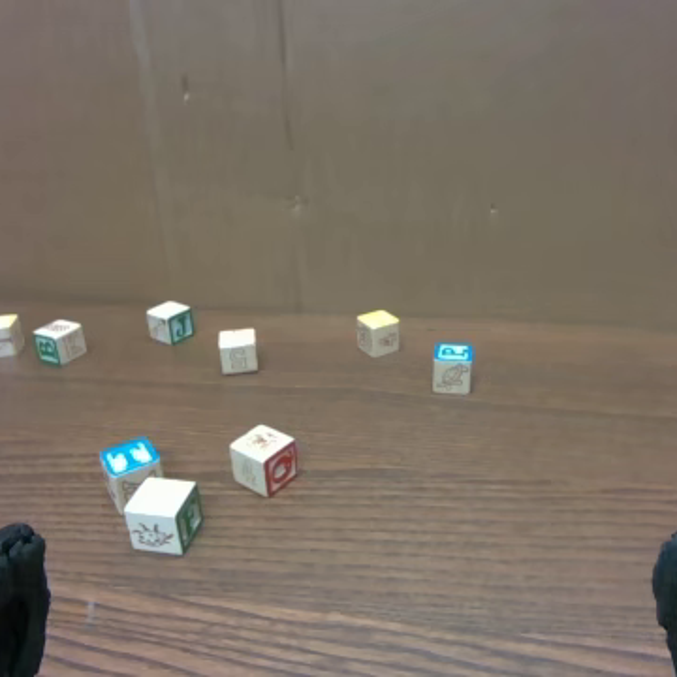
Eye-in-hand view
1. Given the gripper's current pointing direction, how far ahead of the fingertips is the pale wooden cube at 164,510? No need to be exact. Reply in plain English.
Only counting the approach direction, the pale wooden cube at 164,510 is forward of the fingertip plane by 0.19 metres.
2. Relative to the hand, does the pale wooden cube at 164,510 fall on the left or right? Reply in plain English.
To center on the pale wooden cube at 164,510, the arm must translate left.
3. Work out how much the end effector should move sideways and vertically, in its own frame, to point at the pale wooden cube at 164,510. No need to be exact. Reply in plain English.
Aligning the claw with the pale wooden cube at 164,510 in the gripper frame takes 0.11 metres left and 0.15 metres down.
